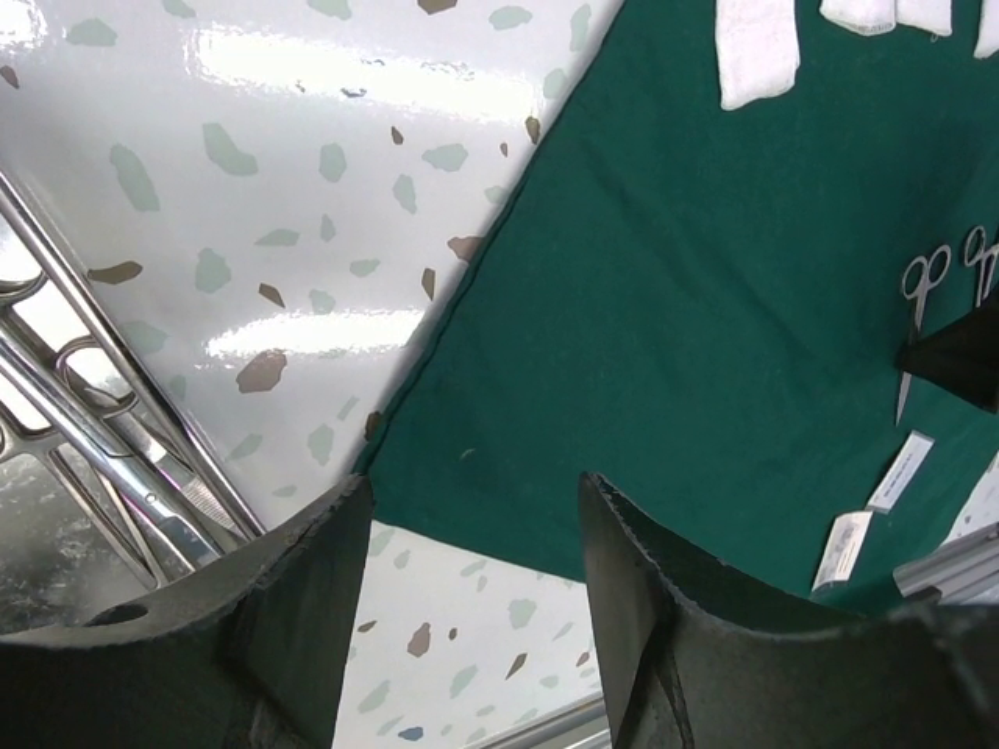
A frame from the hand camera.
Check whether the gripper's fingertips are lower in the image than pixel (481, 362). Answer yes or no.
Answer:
Yes.
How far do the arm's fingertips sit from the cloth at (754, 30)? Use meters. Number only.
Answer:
0.238
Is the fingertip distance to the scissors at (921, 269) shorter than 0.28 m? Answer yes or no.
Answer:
No.
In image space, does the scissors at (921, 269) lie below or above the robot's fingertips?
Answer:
Above.
